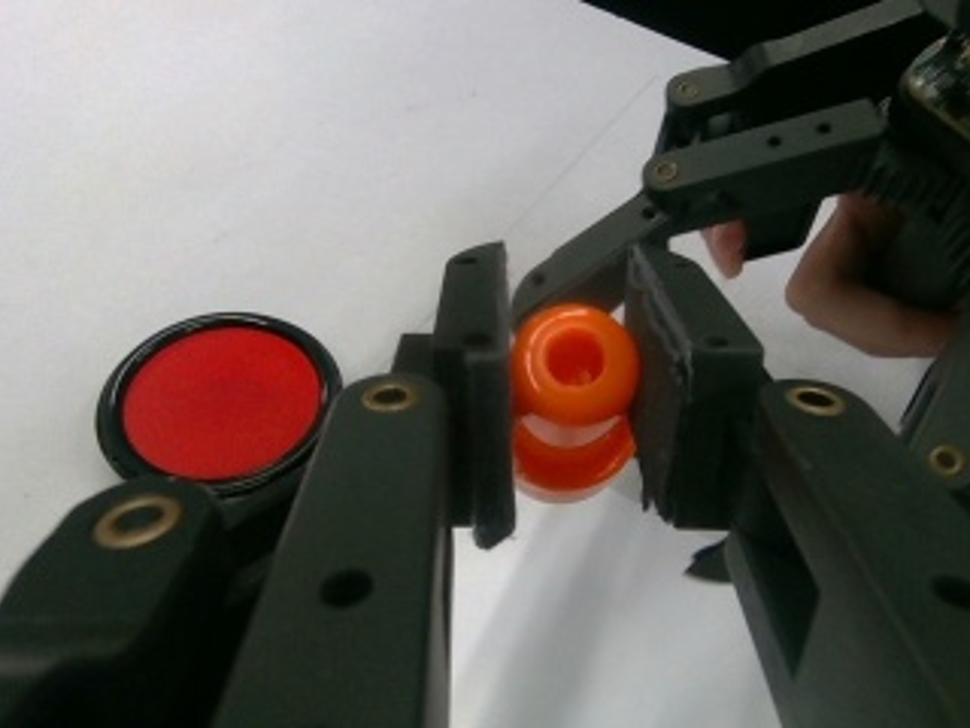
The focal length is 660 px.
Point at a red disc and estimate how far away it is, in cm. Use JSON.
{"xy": [225, 389], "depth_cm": 20.0}
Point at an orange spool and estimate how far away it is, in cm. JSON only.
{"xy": [571, 350], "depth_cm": 10.4}
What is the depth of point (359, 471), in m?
0.065
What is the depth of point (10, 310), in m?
0.216
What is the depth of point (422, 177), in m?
0.301
